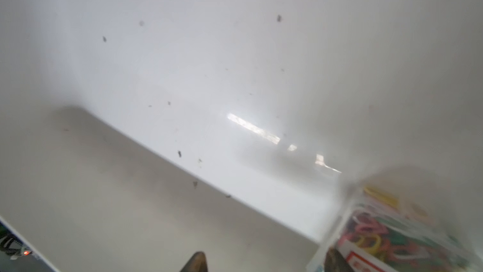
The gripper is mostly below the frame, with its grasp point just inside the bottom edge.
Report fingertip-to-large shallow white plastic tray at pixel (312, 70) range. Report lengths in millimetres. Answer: Close to 82 millimetres.
